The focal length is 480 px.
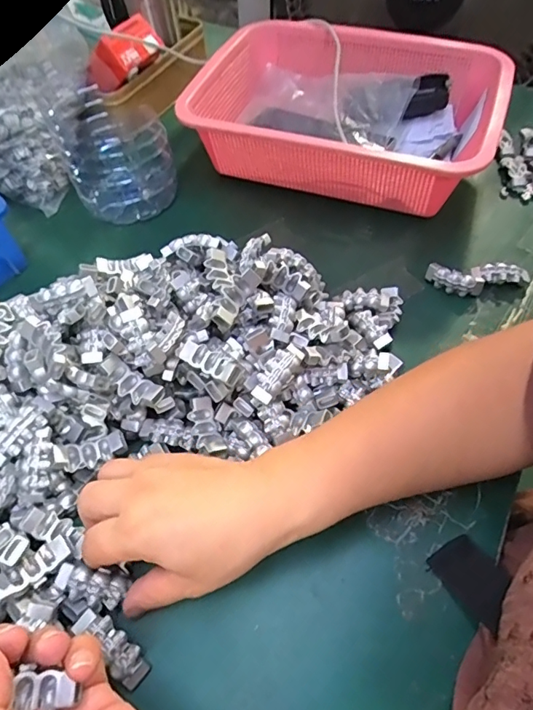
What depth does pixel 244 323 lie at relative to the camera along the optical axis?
0.359m

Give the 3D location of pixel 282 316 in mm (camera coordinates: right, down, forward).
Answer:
(12, -28, 356)

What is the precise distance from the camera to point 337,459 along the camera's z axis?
0.892ft

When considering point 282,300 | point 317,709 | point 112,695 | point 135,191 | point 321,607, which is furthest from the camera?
point 135,191

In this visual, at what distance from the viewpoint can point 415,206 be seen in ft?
1.516

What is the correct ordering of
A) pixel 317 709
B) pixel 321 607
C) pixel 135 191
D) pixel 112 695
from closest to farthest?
pixel 112 695 < pixel 317 709 < pixel 321 607 < pixel 135 191

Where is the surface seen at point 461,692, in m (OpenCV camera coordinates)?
(0.105, 0.183, 0.258)

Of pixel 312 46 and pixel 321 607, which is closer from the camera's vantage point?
pixel 321 607

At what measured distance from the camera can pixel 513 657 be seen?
0.651 feet

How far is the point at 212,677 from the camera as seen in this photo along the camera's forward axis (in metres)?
0.276

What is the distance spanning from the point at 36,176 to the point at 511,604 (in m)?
0.547

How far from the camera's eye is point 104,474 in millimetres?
295

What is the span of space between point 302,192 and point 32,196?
29.0 cm

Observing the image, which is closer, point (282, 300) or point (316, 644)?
point (316, 644)

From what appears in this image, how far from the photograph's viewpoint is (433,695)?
26.3cm

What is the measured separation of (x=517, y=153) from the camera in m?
0.522

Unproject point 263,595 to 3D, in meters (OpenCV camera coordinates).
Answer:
(-0.002, 0.150, 0.298)

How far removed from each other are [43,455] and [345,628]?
8.56 inches

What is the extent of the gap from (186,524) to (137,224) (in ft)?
1.114

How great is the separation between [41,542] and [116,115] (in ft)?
1.556

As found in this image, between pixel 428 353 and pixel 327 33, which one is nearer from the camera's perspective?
pixel 428 353

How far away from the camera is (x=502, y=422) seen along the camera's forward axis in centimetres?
26.7

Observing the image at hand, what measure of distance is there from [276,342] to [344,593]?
172 millimetres
